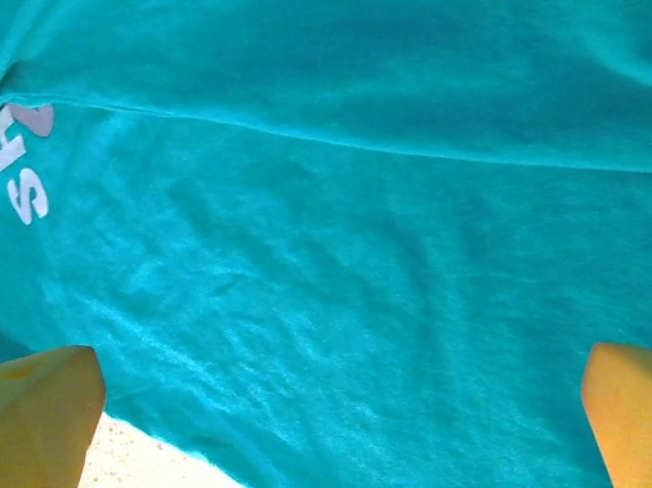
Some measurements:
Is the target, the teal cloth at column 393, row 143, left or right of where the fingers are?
Right, judging by the image.
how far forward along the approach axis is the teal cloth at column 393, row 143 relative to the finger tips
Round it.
Estimated 3 inches.
